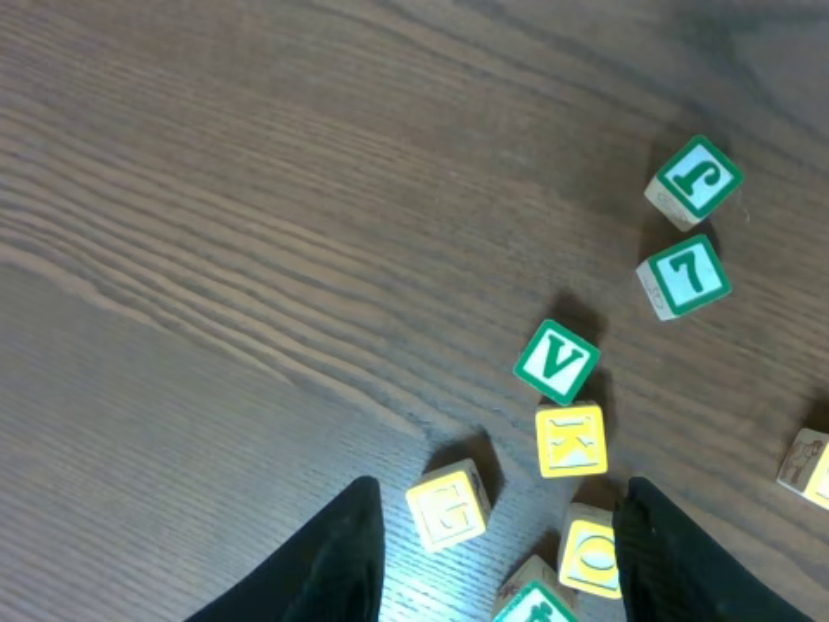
Input: If the gripper is at the image centre, which way, left or right, must it move in the image to reach the yellow block at x=569, y=425?
Output: Right.
Input: Could the gripper sweep through the whole right half of the photo and hit the yellow block at x=569, y=425?
Output: Yes.
